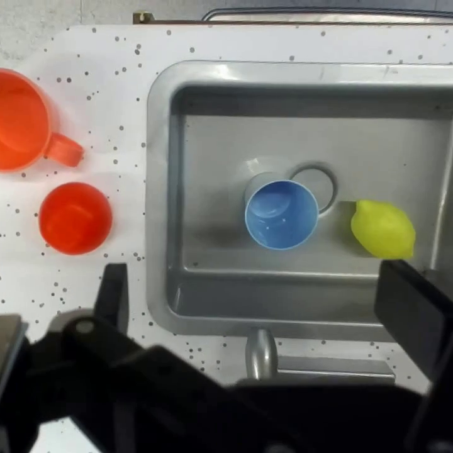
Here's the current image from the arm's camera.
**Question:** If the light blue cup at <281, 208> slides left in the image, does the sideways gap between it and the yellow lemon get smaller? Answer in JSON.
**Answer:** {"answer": "no"}

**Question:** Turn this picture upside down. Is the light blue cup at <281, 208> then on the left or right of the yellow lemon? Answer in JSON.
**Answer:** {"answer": "right"}

